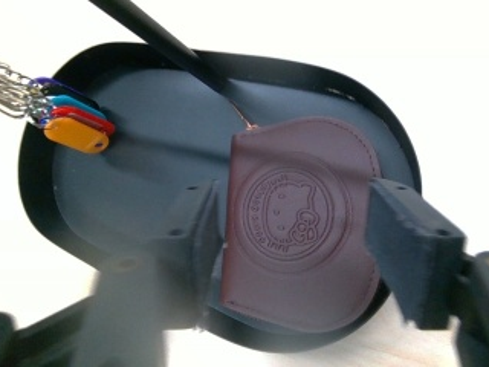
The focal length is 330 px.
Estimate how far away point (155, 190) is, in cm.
24.1
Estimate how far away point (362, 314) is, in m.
0.163
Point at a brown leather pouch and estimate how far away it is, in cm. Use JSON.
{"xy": [298, 271], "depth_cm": 16.4}
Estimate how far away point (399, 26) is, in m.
0.196
